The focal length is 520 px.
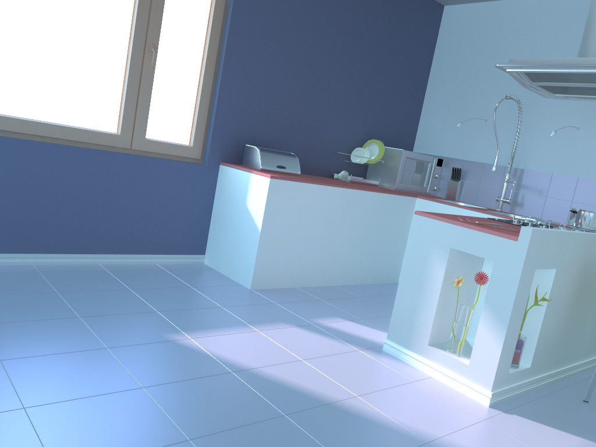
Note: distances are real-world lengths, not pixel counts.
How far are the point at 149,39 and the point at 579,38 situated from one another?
316cm

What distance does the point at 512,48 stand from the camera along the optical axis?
4.32 metres

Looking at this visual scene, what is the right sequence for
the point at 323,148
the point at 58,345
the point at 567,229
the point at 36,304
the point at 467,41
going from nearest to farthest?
the point at 58,345, the point at 36,304, the point at 567,229, the point at 323,148, the point at 467,41

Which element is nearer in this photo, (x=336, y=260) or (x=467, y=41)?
(x=336, y=260)

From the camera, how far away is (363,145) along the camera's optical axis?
457 centimetres

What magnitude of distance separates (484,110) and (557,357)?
8.13 ft

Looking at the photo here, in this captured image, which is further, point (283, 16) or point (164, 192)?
point (283, 16)

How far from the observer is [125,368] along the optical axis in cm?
199

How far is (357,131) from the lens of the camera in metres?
4.48

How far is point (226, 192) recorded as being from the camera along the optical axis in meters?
3.60

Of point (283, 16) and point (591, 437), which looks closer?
point (591, 437)

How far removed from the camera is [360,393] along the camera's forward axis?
215cm

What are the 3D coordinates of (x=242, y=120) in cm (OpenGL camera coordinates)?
(-40, 74, -372)

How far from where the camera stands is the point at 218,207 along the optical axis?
367 cm

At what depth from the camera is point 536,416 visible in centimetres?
225

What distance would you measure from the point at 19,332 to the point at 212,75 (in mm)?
2104

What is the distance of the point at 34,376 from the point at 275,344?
42.2 inches

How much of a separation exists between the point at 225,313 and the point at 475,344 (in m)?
1.29

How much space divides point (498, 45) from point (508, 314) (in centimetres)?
303

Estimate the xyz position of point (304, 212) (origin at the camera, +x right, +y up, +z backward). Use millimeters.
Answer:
(41, 77, -3485)

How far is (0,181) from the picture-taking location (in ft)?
9.25

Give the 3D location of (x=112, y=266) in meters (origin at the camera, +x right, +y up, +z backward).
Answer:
(-1.18, -0.27, -3.28)

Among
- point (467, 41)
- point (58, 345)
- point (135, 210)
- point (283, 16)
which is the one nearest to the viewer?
point (58, 345)
